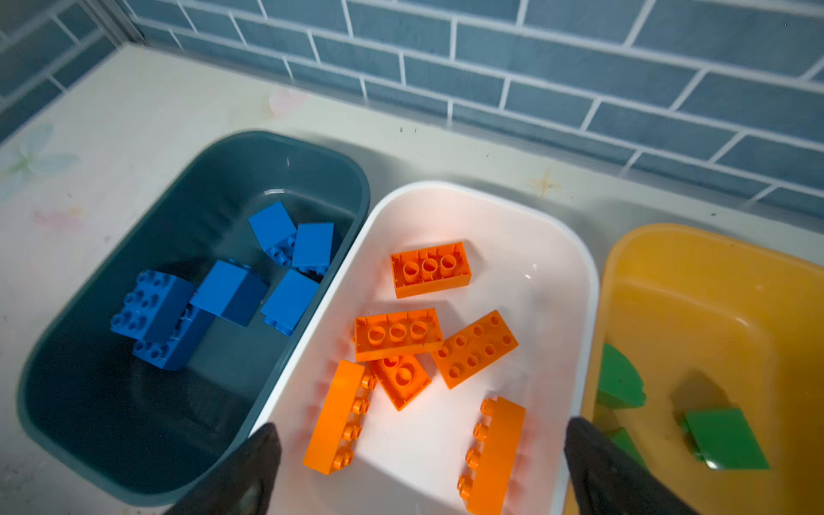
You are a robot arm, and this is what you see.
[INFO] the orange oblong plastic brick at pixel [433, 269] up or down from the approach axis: down
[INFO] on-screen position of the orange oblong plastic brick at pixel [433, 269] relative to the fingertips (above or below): above
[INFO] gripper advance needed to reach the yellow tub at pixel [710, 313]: 0.130m
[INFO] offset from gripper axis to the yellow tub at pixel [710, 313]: right 0.240m, down 0.049m
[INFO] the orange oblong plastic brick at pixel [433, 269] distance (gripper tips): 0.163m
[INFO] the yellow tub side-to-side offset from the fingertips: right 0.240m
